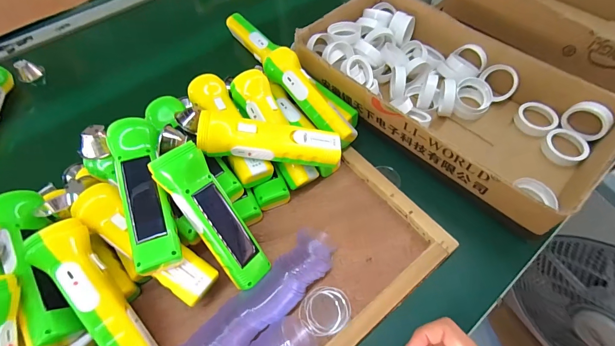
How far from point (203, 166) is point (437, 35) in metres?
0.45

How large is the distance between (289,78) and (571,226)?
19.41 inches

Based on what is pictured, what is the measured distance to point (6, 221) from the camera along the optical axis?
1.076 ft

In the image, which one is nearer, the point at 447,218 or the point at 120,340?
the point at 120,340

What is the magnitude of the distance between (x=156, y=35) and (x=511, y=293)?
98.3cm

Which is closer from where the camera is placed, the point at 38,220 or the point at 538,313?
the point at 38,220

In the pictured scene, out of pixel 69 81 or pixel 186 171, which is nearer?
pixel 186 171

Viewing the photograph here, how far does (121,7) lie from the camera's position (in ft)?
2.35

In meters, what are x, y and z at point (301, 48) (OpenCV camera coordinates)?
(-0.009, -0.183, 0.479)

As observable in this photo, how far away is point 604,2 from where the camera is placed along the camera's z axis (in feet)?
2.00

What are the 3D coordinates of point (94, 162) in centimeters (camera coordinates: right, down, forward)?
(-24.6, -1.3, 37.6)

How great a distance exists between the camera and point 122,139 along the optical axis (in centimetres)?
34.8

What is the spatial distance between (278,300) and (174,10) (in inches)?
28.64

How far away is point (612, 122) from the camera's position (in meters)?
0.42

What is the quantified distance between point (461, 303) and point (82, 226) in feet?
1.44

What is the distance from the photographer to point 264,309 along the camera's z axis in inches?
12.96

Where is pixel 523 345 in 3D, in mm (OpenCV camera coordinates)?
(467, 373, 703)

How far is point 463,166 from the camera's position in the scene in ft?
1.25

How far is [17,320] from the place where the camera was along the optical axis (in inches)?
11.30

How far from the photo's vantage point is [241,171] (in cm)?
38.2

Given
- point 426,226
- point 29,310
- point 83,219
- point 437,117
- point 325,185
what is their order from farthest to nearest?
point 437,117 → point 325,185 → point 426,226 → point 83,219 → point 29,310

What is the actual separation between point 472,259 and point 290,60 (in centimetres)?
36.0

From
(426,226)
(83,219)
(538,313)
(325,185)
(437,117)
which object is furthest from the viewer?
(538,313)
